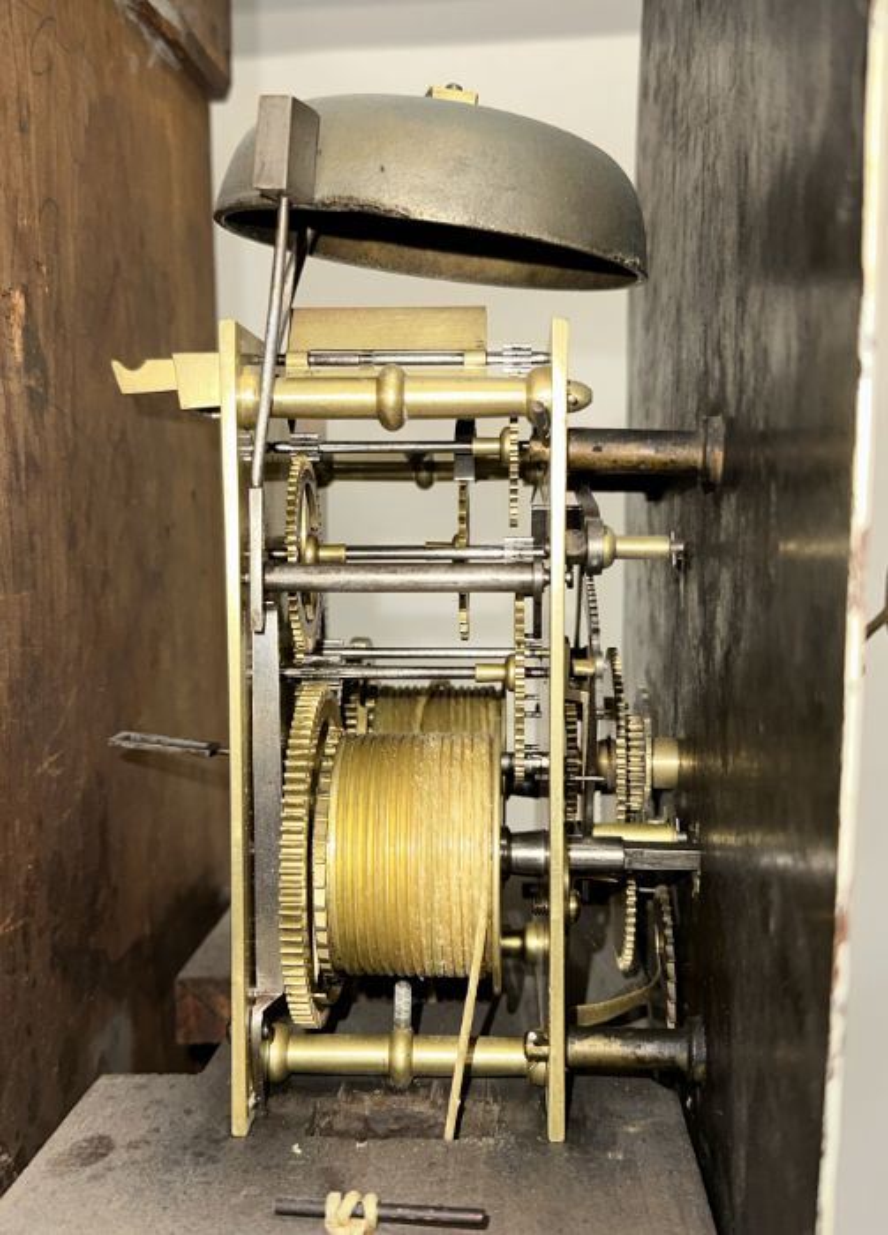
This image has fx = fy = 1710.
true length of the cable drum at (x=413, y=853):
5.1 cm
the large brass gear at (x=297, y=853) camera depth:
35.4 cm
object length the large brass gear at (x=297, y=853):
7.1 cm
the cable drum at (x=413, y=853) depth:
35.8 cm
est. length of the domed bell at (x=452, y=194):
8.5 cm
camera range to the domed bell at (x=452, y=194):
34.0 cm
